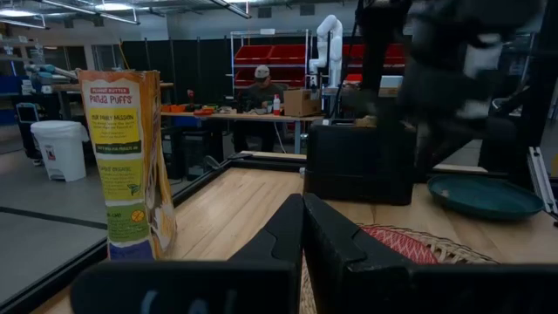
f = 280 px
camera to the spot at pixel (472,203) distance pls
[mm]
Approximately 571 millimeters
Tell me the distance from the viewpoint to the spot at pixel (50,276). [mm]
Approximately 357 millimeters
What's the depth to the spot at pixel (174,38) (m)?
Approximately 4.89 meters
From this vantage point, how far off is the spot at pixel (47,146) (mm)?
Approximately 3026 millimeters
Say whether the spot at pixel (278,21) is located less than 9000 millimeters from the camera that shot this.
Yes
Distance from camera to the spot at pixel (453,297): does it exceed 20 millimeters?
Yes
